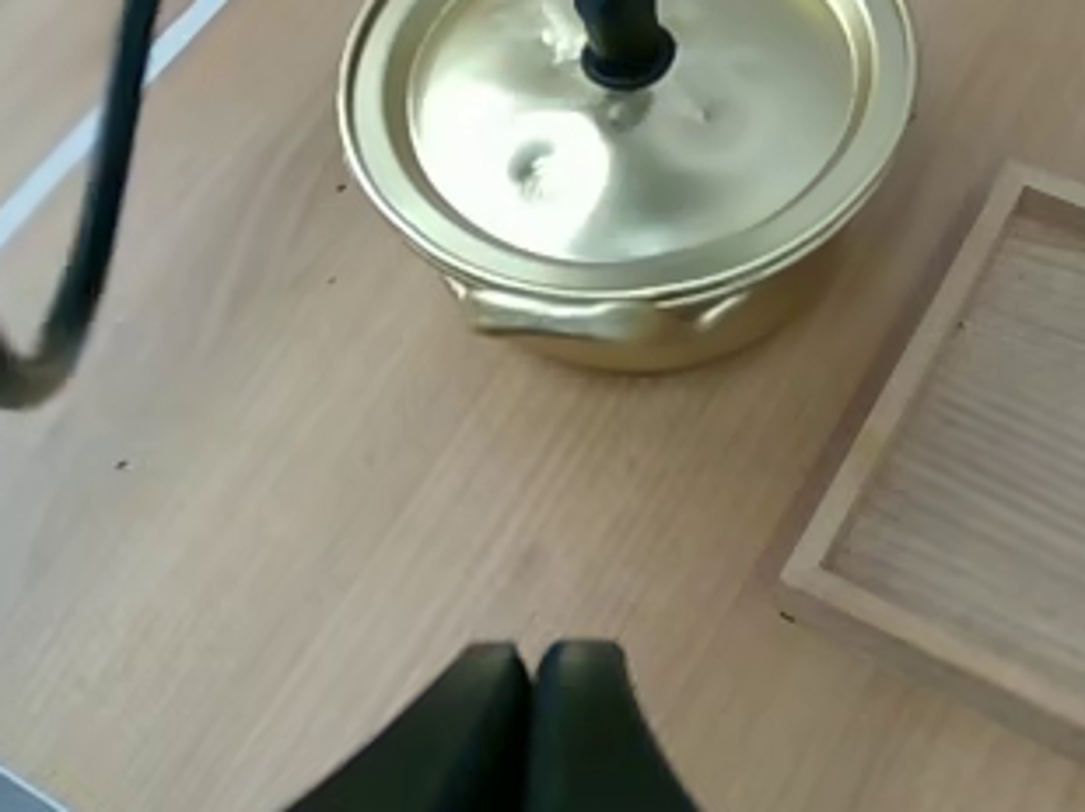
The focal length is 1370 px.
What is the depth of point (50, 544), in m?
0.415
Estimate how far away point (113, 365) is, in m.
0.448
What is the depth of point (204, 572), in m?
0.406
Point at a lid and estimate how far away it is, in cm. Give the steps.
Pixel: (537, 180)
Edge pixels: (347, 144), (911, 53)
Size in pixels = sqrt((911 - 347)^2 + (144 - 53)^2) = 571 px
Physical size ≈ 16.5 cm
Distance = focal length * physical size / size in pixels = 1370 * 16.5 / 571 = 39.6 cm
